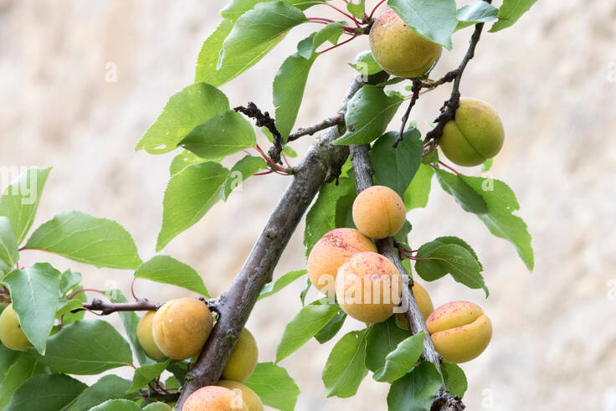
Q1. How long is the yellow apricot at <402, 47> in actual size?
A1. 47 millimeters

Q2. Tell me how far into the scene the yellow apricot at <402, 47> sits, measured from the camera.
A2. 1092 millimeters

